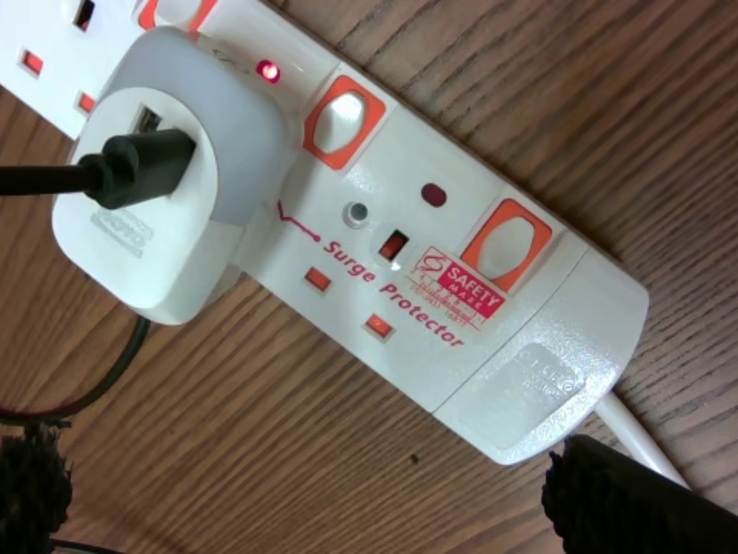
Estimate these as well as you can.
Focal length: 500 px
[request] I need to point straight at the socket at x=448, y=263. How much left/right, how much up/down?
(A) left by 1.3 inches / up by 0.7 inches (B) right by 1.3 inches / up by 0.7 inches
[reply] (B)
[request] I need to point straight at the white adapter at x=163, y=216. How much left/right, how much up/down?
(A) left by 1.4 inches / up by 1.5 inches (B) right by 1.4 inches / up by 1.5 inches (C) right by 1.4 inches / down by 1.5 inches (D) left by 1.4 inches / down by 1.5 inches
[reply] (A)
[request] I need to point straight at the orange-framed rocker switch at x=346, y=119. How much left/right, how much up/down?
(A) right by 0.3 inches / down by 2.1 inches (B) right by 0.3 inches / up by 2.1 inches
[reply] (B)
[request] After going 4 inches forward, am I still short of the socket at x=448, y=263?
(A) No (B) Yes
[reply] (A)
